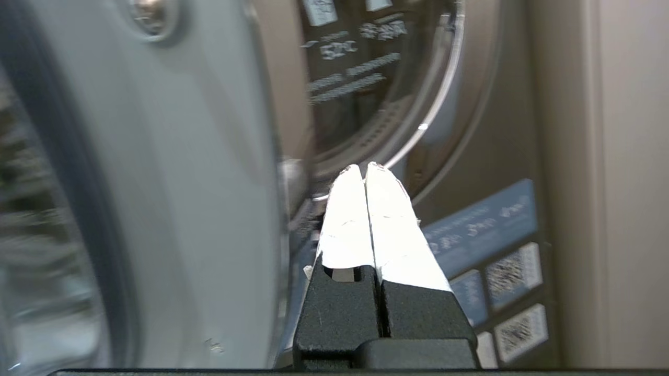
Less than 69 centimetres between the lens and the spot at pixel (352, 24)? Yes.
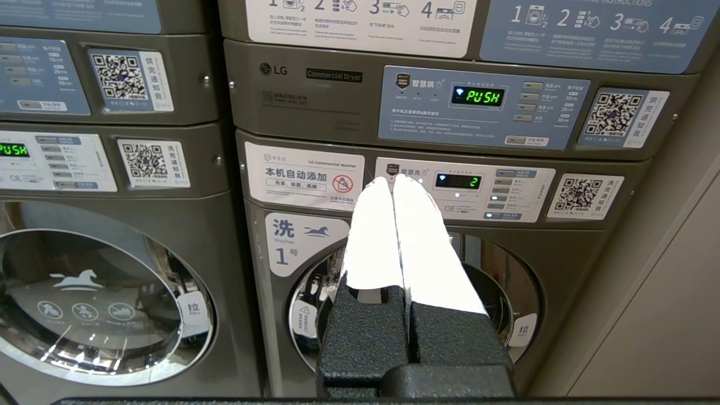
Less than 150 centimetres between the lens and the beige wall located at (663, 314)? Yes.
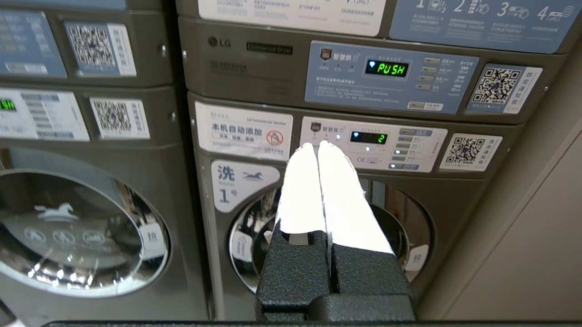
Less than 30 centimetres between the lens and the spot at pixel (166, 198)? No.
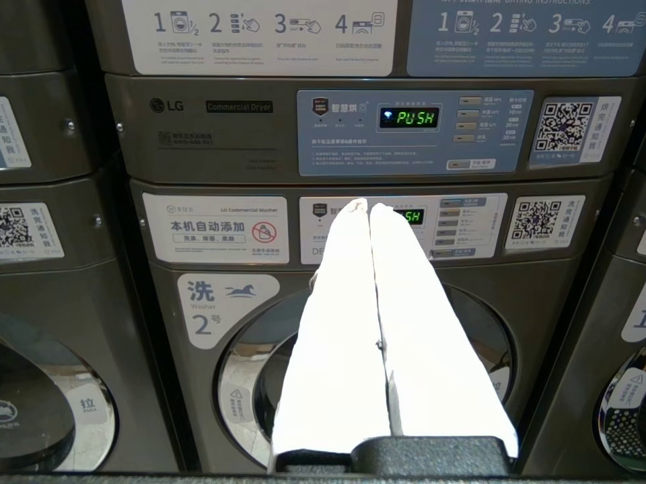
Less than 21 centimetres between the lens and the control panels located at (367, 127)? No.
